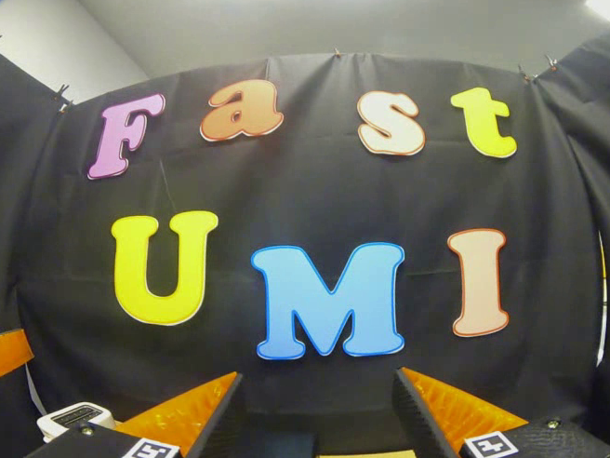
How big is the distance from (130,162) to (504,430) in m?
0.953

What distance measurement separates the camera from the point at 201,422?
8.3cm

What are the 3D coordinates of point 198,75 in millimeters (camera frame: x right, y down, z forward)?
(-352, -584, 825)

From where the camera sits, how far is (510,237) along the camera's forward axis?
2.039 ft

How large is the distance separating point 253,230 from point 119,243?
15.02 inches

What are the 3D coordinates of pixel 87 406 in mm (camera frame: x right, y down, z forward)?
(-597, 521, 498)

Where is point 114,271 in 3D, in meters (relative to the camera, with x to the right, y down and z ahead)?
(-0.513, 0.118, 0.677)

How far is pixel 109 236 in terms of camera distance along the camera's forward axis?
0.705 meters

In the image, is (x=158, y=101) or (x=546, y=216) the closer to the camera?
(x=546, y=216)

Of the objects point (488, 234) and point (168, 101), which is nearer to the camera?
point (488, 234)

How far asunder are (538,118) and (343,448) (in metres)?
1.219

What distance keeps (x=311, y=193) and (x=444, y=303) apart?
42.9 cm

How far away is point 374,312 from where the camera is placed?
628 millimetres

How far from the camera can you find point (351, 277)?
650 millimetres

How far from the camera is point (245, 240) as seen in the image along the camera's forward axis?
27.01 inches

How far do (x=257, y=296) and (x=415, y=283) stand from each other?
0.363m

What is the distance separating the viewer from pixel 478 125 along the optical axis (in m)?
0.700

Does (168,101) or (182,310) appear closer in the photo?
(182,310)

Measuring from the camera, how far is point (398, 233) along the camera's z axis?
66.2 centimetres

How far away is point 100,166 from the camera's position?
0.754 m

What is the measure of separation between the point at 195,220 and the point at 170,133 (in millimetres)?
327
